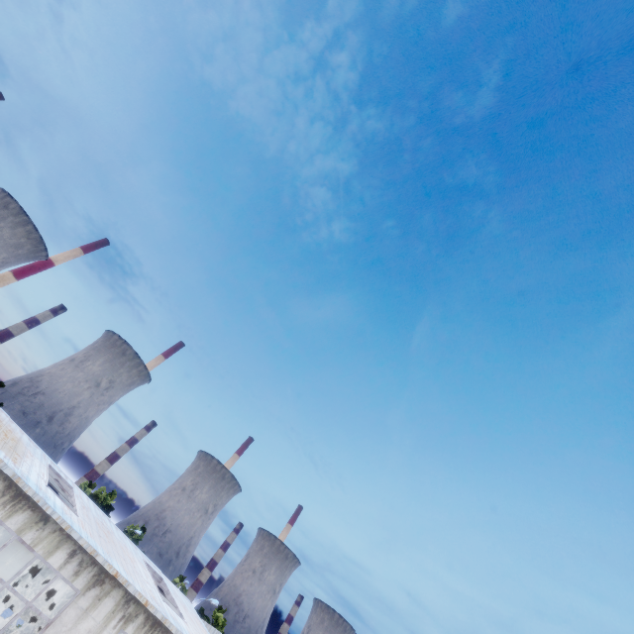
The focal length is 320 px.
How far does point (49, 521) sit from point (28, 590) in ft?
60.0

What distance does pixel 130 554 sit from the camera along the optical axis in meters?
17.1

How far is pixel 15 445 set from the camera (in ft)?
46.2

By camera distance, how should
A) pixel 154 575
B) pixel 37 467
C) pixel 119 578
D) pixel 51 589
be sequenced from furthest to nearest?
1. pixel 51 589
2. pixel 154 575
3. pixel 37 467
4. pixel 119 578

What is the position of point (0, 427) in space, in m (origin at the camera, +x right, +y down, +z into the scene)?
(-14.23, 4.97, 14.25)

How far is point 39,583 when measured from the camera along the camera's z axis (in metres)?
22.6

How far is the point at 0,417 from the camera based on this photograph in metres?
15.6

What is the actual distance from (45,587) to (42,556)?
3.71 ft

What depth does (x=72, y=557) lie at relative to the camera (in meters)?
12.3

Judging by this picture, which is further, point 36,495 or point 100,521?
point 100,521

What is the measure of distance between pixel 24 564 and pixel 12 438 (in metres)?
15.5

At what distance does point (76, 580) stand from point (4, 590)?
17.2 metres

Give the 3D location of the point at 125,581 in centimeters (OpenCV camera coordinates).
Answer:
(-780, 1078, 1290)

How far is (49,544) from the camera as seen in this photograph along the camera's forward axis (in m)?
11.9

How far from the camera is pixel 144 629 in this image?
13.4 meters

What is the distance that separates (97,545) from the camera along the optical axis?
13.1 m

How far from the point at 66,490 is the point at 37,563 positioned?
12041mm

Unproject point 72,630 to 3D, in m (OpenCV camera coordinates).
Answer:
(-9.15, 11.75, 11.88)

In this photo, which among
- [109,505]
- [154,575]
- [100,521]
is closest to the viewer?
[100,521]

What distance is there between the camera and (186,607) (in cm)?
1906

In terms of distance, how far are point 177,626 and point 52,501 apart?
7944mm

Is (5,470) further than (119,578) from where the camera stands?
No

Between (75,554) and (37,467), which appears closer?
(75,554)
